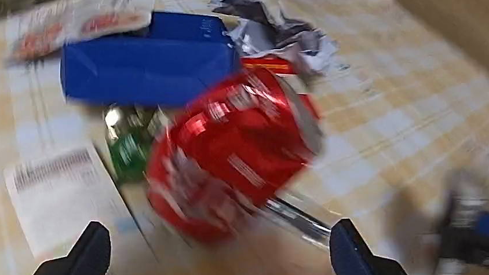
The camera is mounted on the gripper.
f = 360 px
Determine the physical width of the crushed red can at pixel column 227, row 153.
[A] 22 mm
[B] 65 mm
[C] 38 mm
B
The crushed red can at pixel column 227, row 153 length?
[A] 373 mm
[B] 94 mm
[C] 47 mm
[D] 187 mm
B
